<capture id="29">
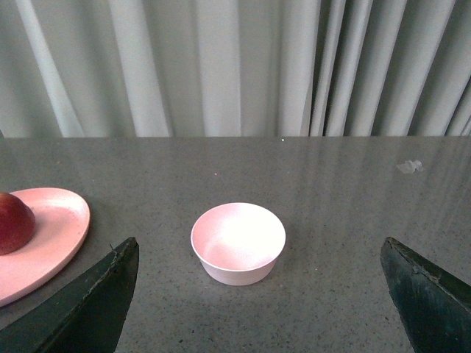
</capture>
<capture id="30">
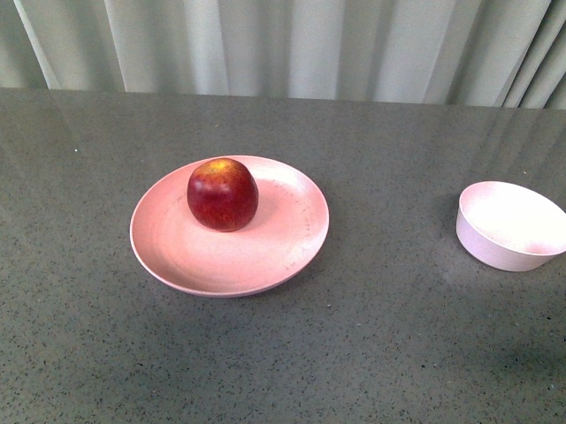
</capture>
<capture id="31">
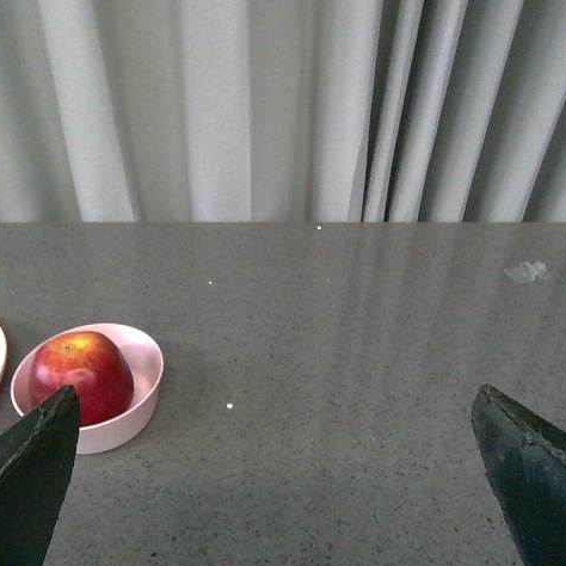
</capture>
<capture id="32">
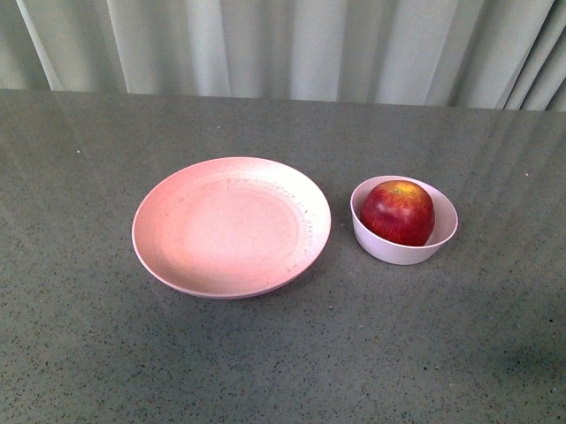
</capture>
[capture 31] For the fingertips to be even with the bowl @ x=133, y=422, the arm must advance 7.5 in.
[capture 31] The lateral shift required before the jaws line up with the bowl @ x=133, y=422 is 3.5 in to the left.
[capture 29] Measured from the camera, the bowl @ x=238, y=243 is 16.7 in away.
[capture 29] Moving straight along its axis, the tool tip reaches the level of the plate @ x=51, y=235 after 10.0 in.
